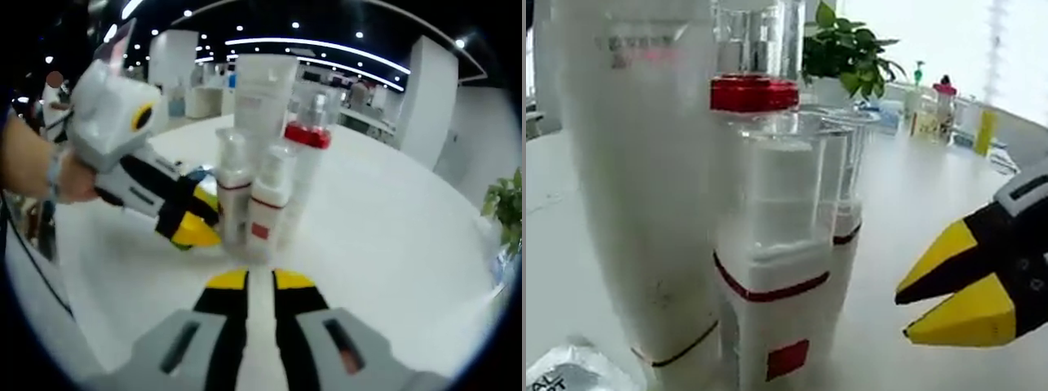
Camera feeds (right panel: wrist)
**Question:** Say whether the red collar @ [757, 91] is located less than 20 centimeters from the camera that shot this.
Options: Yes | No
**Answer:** Yes

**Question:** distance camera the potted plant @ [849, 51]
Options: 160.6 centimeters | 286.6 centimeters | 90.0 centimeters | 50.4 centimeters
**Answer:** 90.0 centimeters

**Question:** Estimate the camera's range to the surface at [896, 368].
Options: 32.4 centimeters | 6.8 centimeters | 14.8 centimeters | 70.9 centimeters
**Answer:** 14.8 centimeters

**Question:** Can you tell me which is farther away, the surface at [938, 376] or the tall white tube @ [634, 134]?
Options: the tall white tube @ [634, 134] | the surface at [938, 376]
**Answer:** the surface at [938, 376]

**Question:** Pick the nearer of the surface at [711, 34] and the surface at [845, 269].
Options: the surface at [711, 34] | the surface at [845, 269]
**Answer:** the surface at [711, 34]

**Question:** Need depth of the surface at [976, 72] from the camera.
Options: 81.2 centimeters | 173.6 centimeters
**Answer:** 173.6 centimeters

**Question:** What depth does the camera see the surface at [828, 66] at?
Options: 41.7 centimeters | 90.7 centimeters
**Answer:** 90.7 centimeters

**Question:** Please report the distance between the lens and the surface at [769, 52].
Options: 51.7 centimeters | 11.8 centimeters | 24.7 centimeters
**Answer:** 11.8 centimeters

